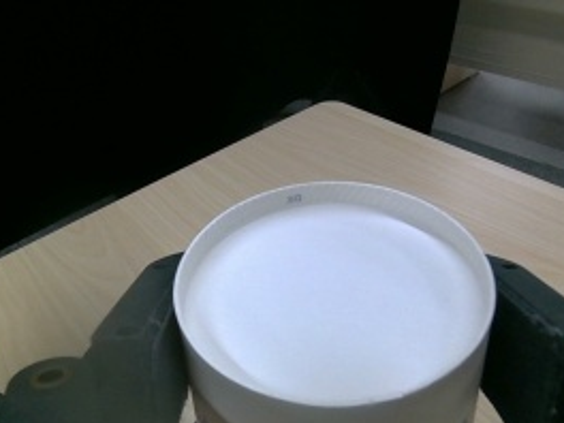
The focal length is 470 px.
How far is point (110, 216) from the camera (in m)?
0.460
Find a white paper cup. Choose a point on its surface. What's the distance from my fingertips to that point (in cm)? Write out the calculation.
Where the fingertips would meet: pixel (324, 282), depth: about 11.2 cm
White paper cup: pixel (336, 289), depth: about 8.3 cm
Ahead = object depth - fingertip depth = 8.3 - 11.2 = -2.9 cm
Right of the fingertips: about 0.0 cm
Down from the fingertips: about -0.1 cm
Straight-line distance = sqrt(ahead^2 + right^2 + down^2) = sqrt((-2.9)^2 + 0.0^2 + (-0.1)^2) = 2.9 cm
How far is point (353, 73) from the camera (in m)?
1.349
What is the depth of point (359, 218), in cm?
9.5
